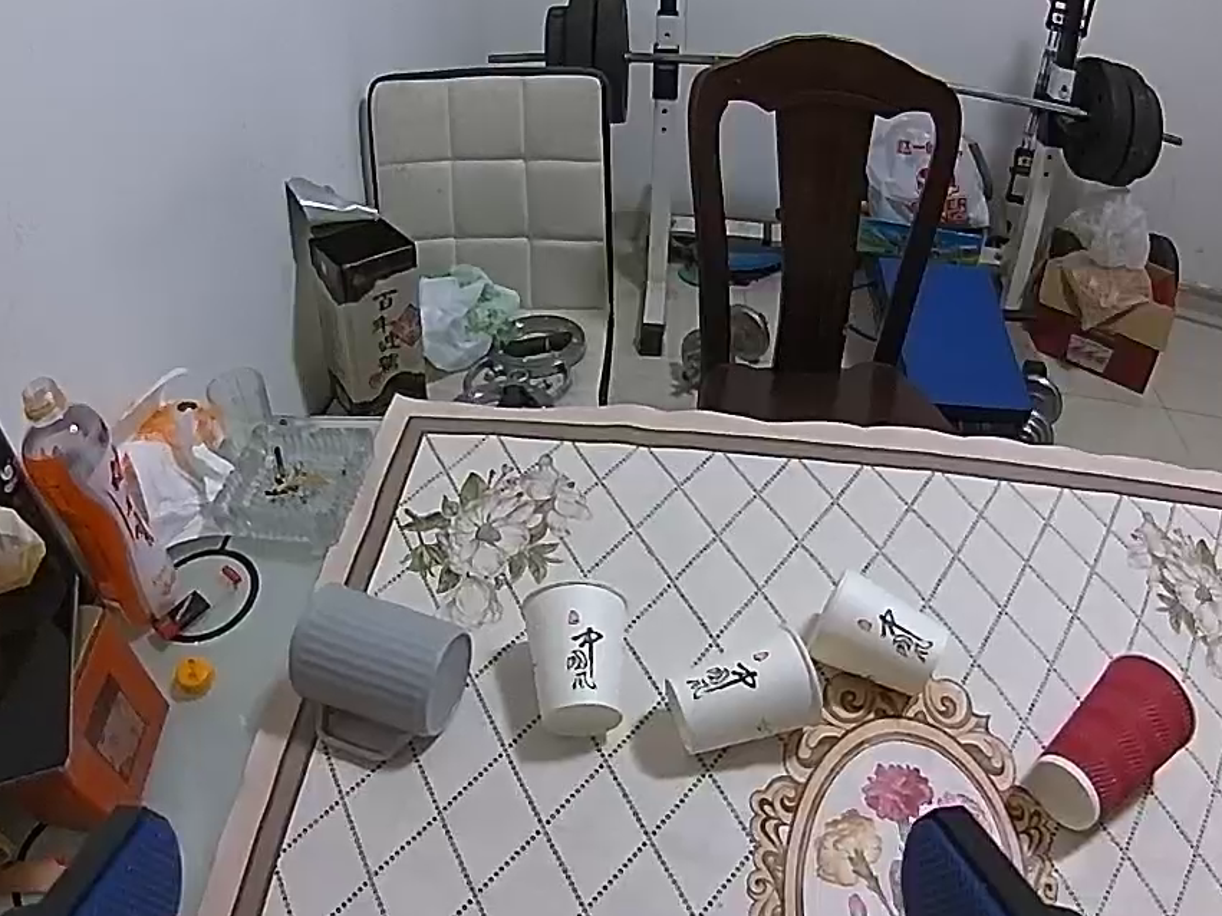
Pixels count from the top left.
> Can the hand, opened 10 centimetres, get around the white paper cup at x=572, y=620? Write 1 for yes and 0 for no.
1
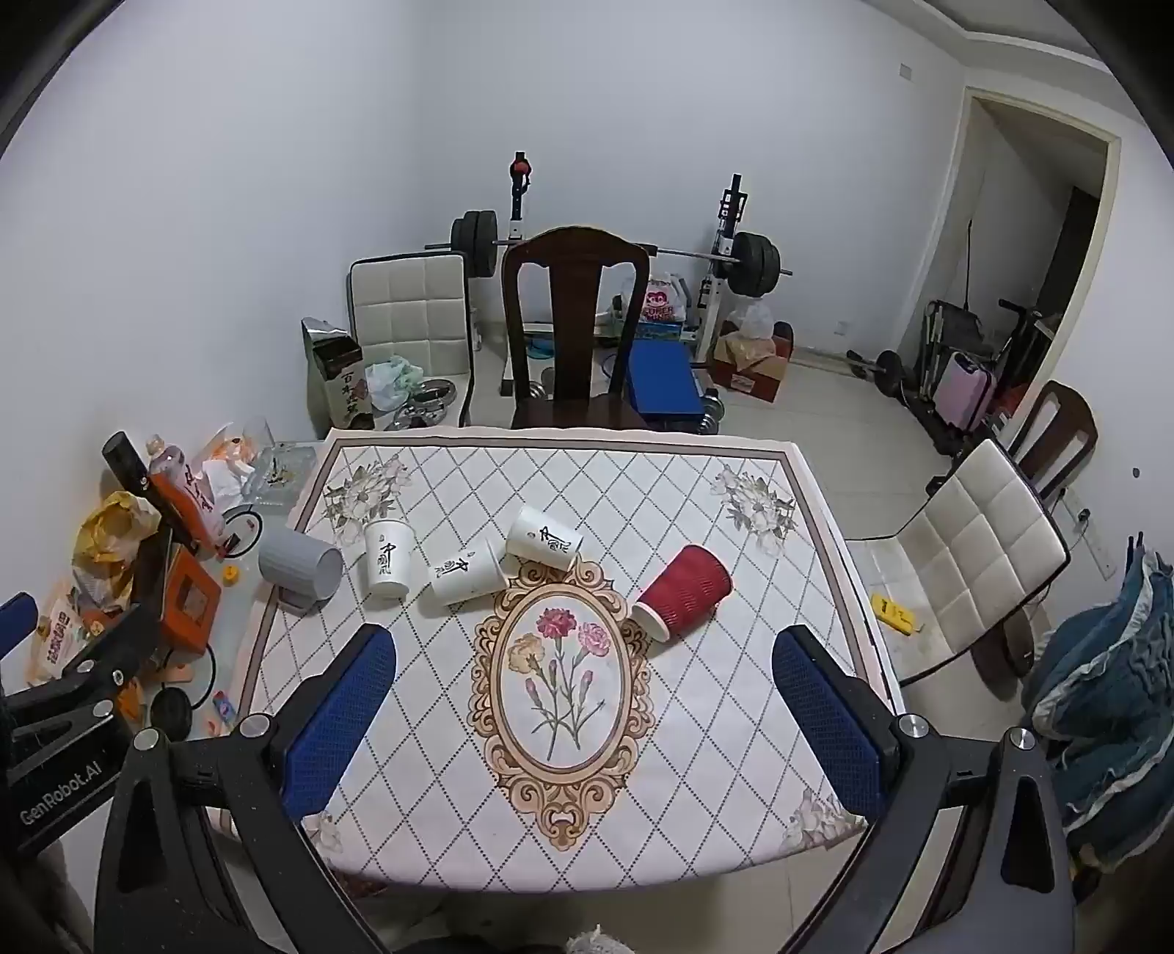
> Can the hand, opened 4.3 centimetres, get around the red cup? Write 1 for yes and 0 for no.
0
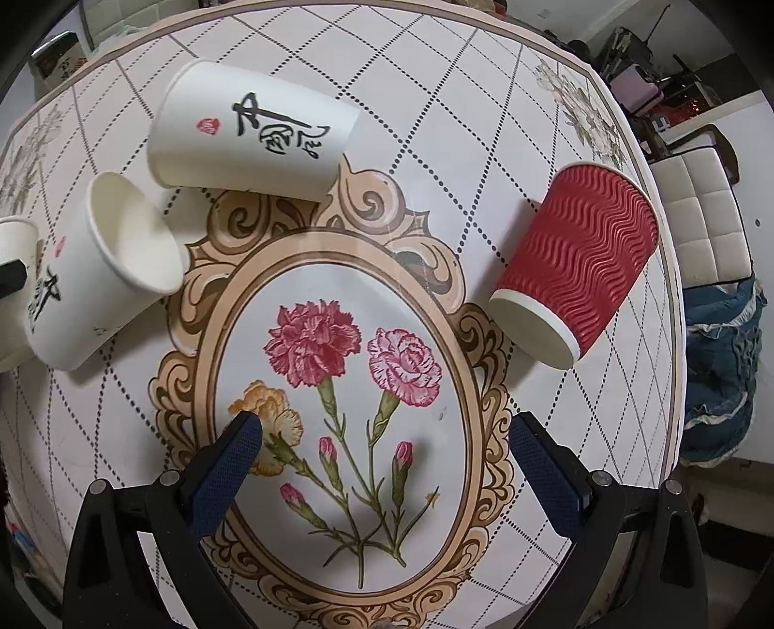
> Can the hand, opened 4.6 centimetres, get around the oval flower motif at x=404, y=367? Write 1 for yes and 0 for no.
1
